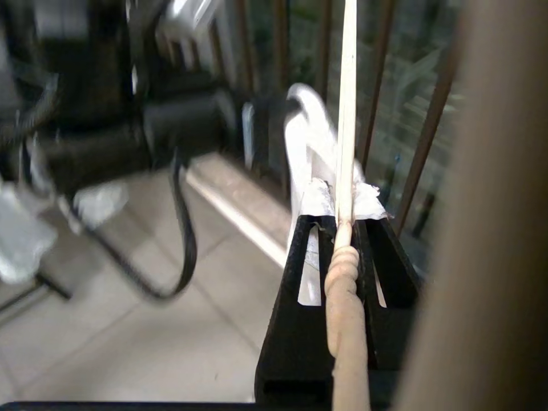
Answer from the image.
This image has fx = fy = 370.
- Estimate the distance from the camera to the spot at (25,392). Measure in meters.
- Roughly 1.25 m from the viewpoint.
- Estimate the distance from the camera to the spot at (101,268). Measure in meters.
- Roughly 1.53 m from the viewpoint.
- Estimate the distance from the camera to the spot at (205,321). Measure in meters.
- Roughly 1.32 m from the viewpoint.
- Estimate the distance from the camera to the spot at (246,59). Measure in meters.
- Roughly 0.99 m from the viewpoint.
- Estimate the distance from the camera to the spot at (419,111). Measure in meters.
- Roughly 0.65 m from the viewpoint.
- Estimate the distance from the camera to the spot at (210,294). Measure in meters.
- Roughly 1.39 m from the viewpoint.
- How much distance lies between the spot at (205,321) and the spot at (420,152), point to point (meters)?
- Approximately 0.96 m.
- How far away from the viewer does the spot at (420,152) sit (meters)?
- 0.69 m.
